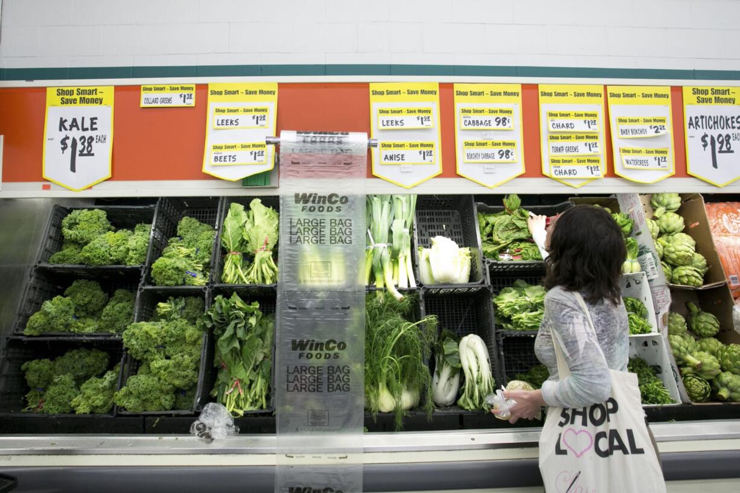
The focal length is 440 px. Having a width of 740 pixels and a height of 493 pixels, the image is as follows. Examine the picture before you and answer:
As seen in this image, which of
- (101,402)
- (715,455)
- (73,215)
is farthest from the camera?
(73,215)

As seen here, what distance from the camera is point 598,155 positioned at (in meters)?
2.46

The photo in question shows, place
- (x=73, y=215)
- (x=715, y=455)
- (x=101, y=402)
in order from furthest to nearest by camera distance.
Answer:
(x=73, y=215), (x=101, y=402), (x=715, y=455)

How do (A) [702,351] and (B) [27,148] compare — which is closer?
(B) [27,148]

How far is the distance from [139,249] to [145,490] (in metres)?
1.72

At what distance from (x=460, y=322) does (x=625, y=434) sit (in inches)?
70.1

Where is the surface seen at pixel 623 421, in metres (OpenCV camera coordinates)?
(0.94, 0.65, 1.63)

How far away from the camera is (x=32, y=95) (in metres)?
2.40

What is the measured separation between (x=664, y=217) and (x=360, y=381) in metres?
3.19

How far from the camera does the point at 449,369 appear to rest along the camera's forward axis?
3.03 m

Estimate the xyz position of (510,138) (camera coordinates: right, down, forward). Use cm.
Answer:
(78, -60, 244)

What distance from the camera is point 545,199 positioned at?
3.89 meters

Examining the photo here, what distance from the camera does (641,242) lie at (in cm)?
344

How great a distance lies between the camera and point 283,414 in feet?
6.20

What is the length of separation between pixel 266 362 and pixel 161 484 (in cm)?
106

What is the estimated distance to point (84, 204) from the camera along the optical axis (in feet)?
12.1

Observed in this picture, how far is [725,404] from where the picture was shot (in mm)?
2879

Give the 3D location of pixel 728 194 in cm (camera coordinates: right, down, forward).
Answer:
(330, -48, 405)

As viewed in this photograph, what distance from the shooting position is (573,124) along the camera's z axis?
2480 millimetres

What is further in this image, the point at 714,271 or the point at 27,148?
the point at 714,271

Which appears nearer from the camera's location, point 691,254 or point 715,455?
point 715,455

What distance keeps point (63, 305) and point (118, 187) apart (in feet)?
4.55

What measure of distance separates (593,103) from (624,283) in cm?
168
